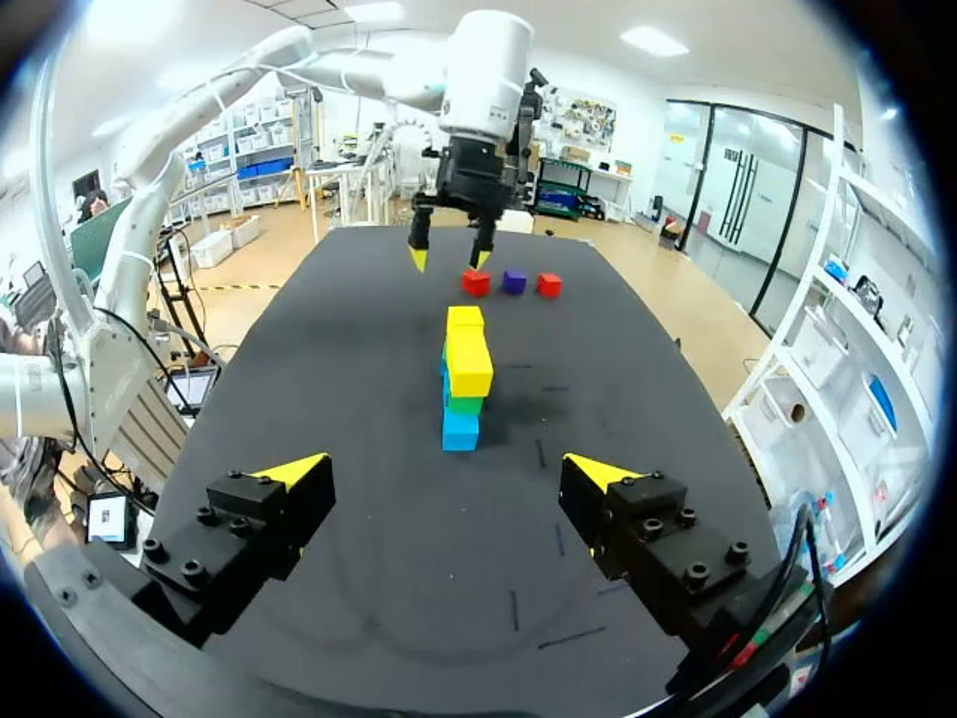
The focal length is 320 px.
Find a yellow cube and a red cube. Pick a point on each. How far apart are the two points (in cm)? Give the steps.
Yellow cube: pixel (470, 359), depth ≈ 25.2 cm
Red cube: pixel (549, 283), depth ≈ 51.0 cm
Difference across the image ≈ 18.6 cm
Depth difference = 51.0 - 25.2 = 25.8 cm
Straight-line distance = √(difference across the image² + depth difference²) = √(18.6² + 25.8²) = 31.8 cm
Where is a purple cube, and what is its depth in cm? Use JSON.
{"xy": [513, 283], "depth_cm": 50.9}
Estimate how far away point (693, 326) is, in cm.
204.0
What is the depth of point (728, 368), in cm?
167.0
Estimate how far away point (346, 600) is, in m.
0.168
